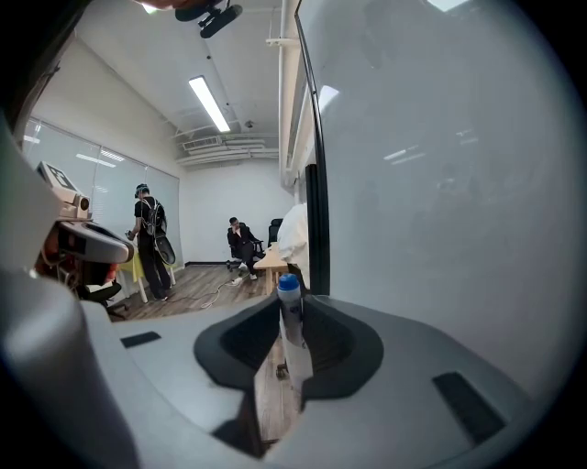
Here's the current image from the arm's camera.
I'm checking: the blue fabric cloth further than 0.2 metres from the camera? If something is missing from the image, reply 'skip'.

skip

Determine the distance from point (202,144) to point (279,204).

Close to 2.15 metres.

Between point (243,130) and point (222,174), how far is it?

It's about 1.11 metres.

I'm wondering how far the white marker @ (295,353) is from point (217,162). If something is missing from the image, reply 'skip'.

I get 3.77 metres.

